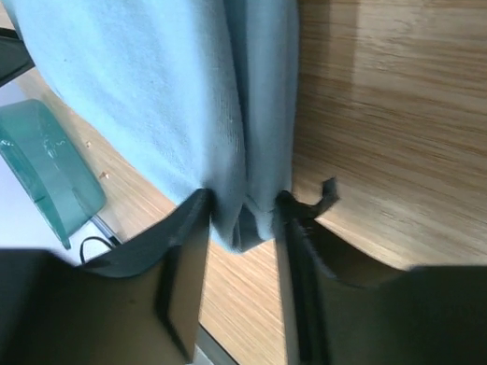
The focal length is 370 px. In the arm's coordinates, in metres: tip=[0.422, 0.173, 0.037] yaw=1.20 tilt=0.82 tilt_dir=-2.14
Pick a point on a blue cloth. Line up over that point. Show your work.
Blue cloth: at (160, 30)
Going straight down, the gripper lands at: (241, 195)
Gap right in the image: about -0.049 m
Gap up in the image: about 0.054 m
Image right, in the arm's axes = (cos(yaw), sin(yaw)) = (cos(1.20), sin(1.20)) = (0.362, 0.932)
Image up, in the arm's axes = (-sin(yaw), cos(yaw)) = (-0.932, 0.362)
Move = gap right * image right + gap up * image up = -0.049 * (0.362, 0.932) + 0.054 * (-0.932, 0.362) = (-0.068, -0.026) m
New position = tip + move = (0.422, 0.173) + (-0.068, -0.026) = (0.354, 0.147) m
Distance to move = sqrt((-0.068)^2 + (-0.026)^2) = 0.073 m
Lined up before moving (within 0.02 m)? 0.073 >= 0.02, so no
